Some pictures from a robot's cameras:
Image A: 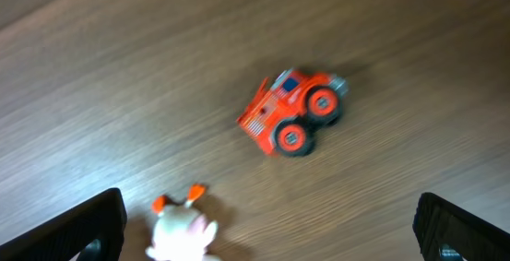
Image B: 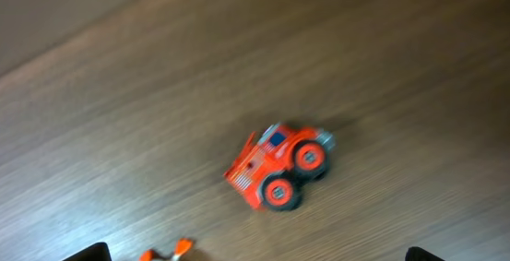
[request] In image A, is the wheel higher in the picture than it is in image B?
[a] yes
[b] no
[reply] a
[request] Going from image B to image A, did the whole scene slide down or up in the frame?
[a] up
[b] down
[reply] a
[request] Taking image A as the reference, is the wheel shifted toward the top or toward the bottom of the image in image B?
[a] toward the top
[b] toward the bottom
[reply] b
